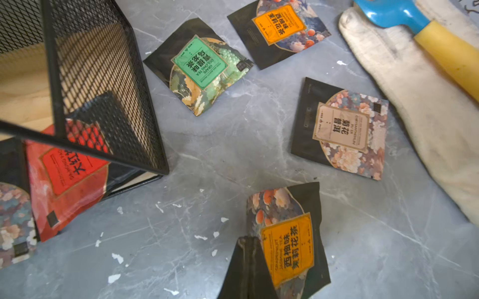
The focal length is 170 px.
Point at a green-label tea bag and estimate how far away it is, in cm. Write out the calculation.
Pixel: (195, 62)
Edges: (171, 90), (222, 40)
Apparent size = √((222 − 171)² + (90 − 40)²) = 71 px
True size ≈ 7.5 cm
Distance from the camera = focal length × true size ÷ apparent size = 170 × 7.5 ÷ 71 = 18.0 cm
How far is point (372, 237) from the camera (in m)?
0.15
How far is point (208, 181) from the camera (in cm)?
15.3
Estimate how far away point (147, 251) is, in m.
0.14
